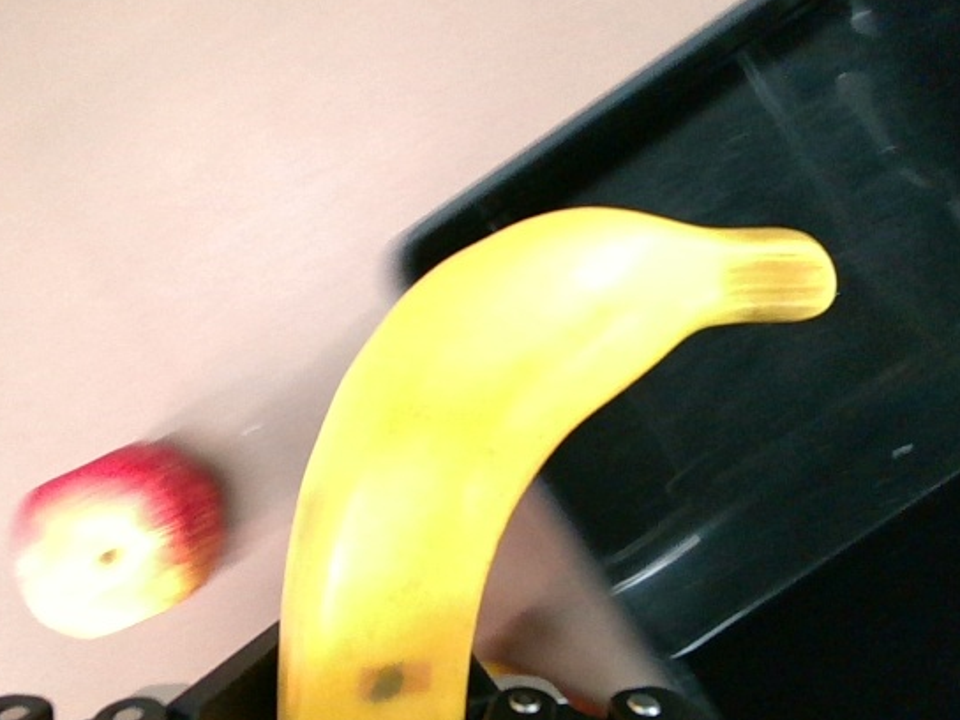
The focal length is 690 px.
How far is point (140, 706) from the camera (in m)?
0.110
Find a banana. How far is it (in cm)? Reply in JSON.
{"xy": [533, 325], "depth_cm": 10.6}
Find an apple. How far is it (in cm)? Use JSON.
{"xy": [119, 539], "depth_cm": 23.6}
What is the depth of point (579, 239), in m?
0.112
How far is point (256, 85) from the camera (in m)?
0.280
